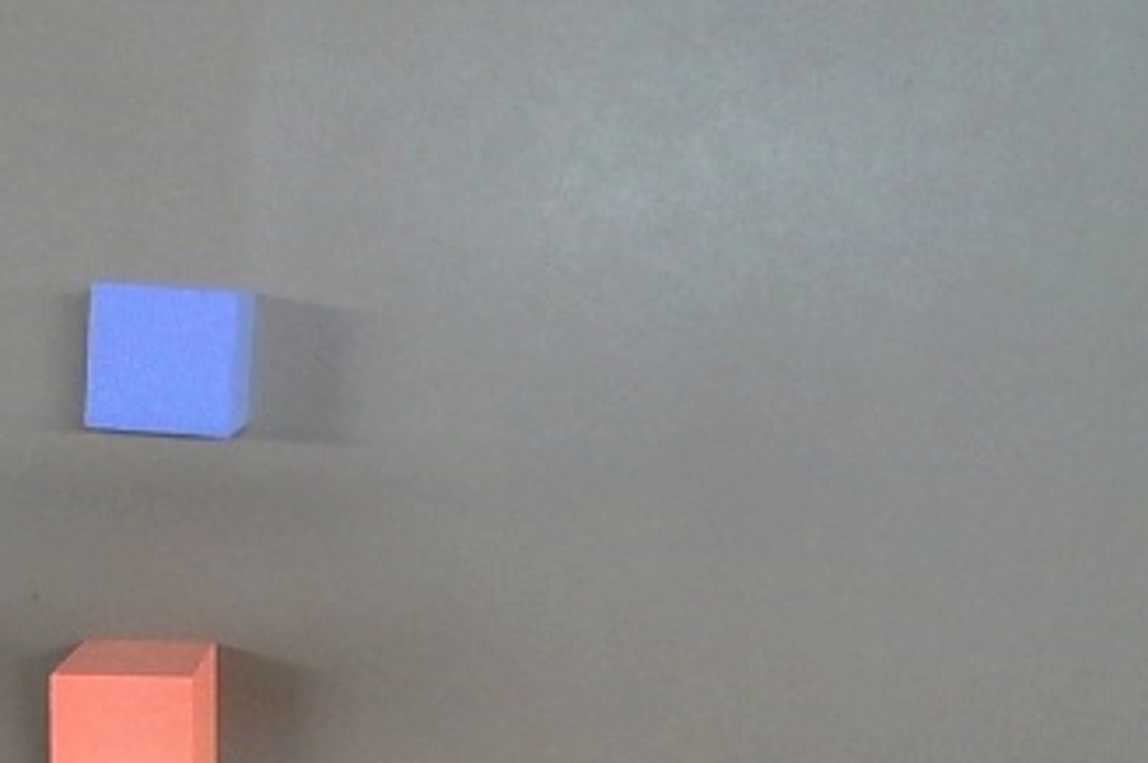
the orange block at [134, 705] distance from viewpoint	23 in
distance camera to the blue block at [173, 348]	22 in
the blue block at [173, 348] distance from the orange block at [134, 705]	6 in
